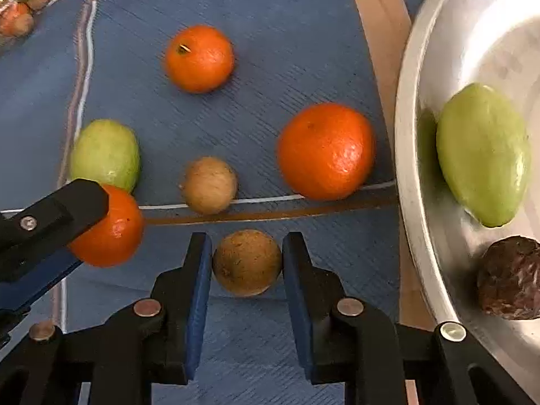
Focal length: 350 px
Splitting the image down the middle and listing items per half, on which half's list, right or left, does the green fruit @ (480, 139) appear?
[1] right
[2] left
1

The green fruit @ (480, 139) sits toward which compass direction, west or east, if this photo was taken with the camera level and looking south?
[1] east
[2] west
2

